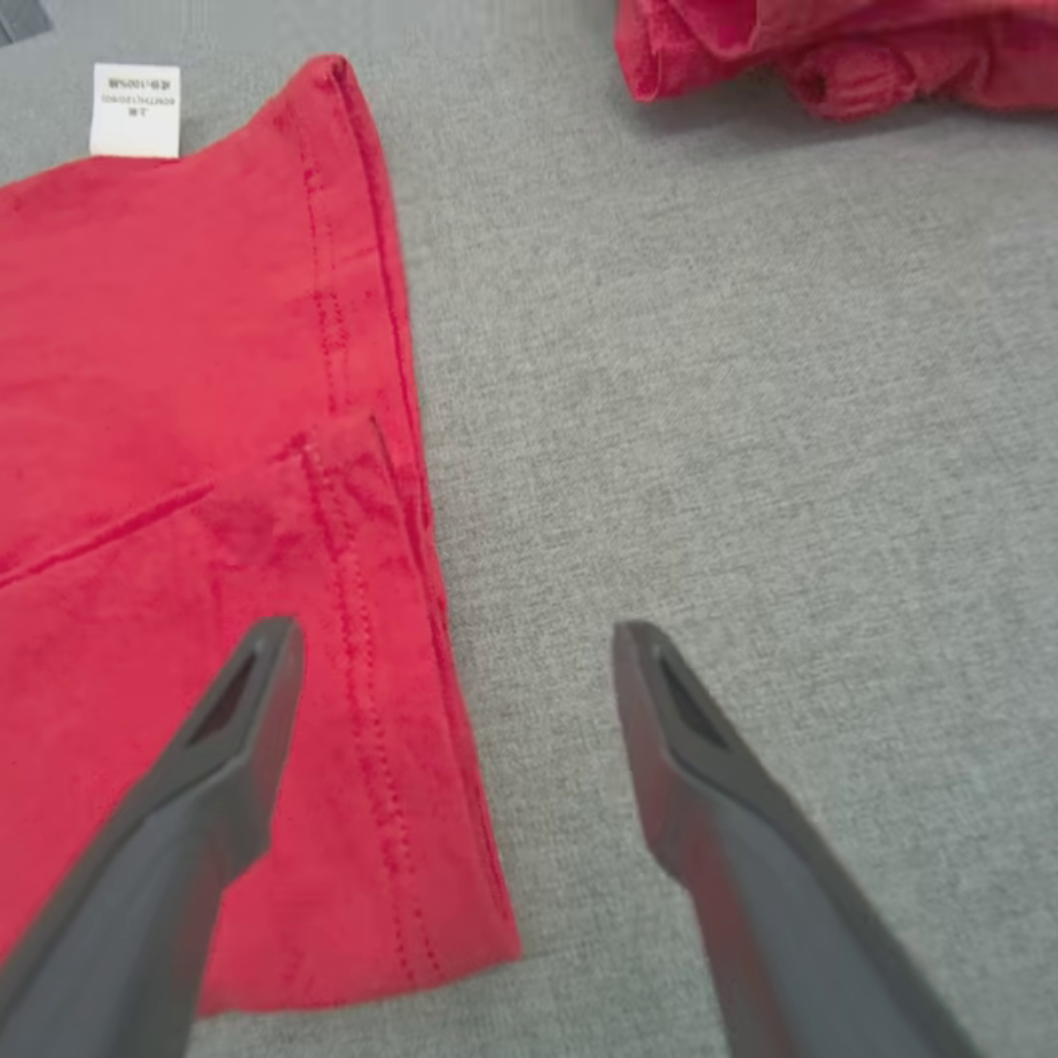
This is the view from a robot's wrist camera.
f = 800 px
the spot where the tag at (138, 90) is: what camera-relative move (left/right, up/down, forward/back) gets the garment at (16, 447) there? Answer in inches. Count right and down and forward as positive. Answer in JSON.

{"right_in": 0.4, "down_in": -4.6, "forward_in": 1.9}

Does the width of the tag exceed 0.47 inches? Answer in JSON.

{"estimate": true}

